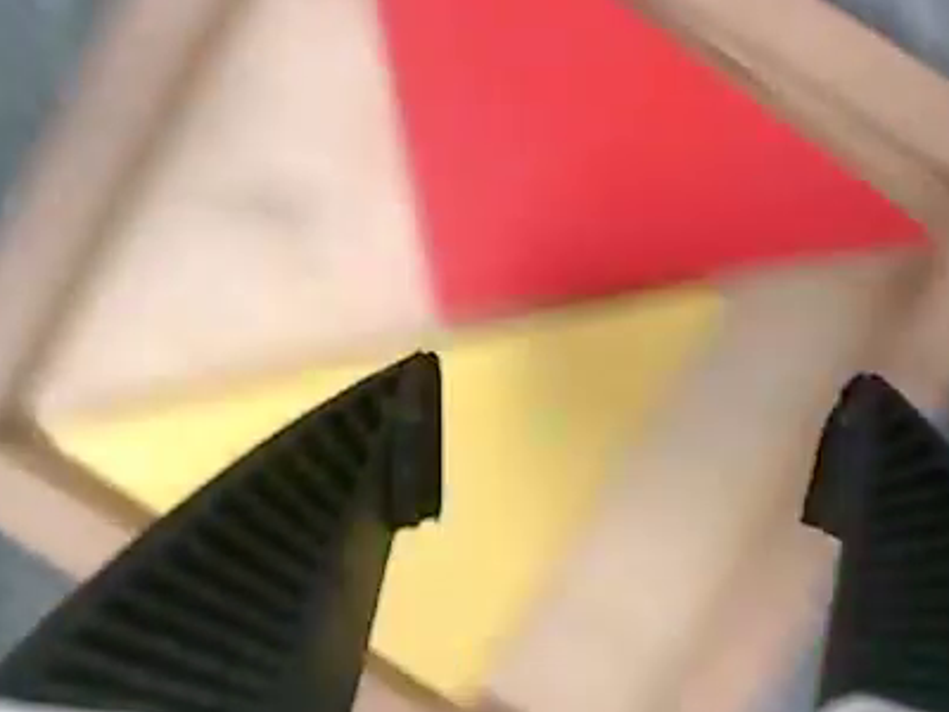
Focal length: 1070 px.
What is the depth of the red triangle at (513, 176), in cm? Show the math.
True size ≈ 4.7 cm
Edges: (435, 278), (638, 15)
Apparent size = √((638 - 435)² + (278 - 15)²) = 332 px
Depth = focal length × true size / apparent size = 1070 × 4.7 / 332 = 15.1 cm
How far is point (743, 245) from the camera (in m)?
0.15
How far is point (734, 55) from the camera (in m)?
0.15
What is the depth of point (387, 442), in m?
0.11
